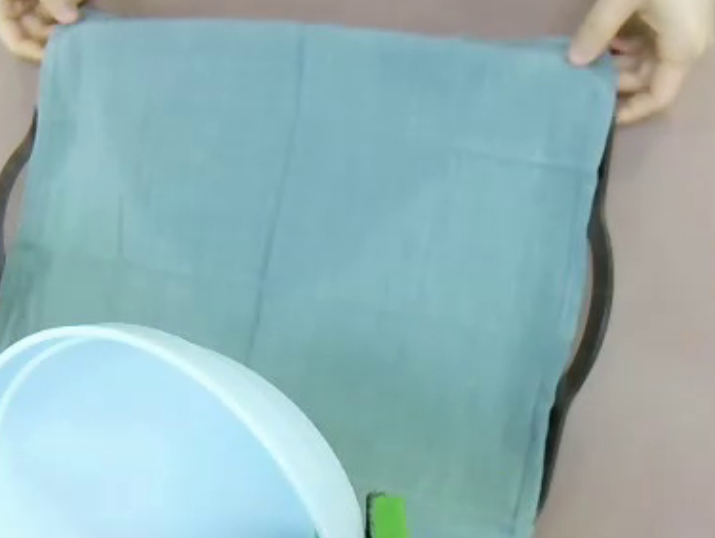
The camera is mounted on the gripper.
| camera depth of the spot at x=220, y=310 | 44.1 centimetres |
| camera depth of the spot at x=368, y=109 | 43.2 centimetres |
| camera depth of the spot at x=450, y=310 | 41.4 centimetres |
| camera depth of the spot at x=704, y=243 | 39.6 centimetres |
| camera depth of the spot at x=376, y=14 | 44.9 centimetres |
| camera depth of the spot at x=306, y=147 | 44.0 centimetres |
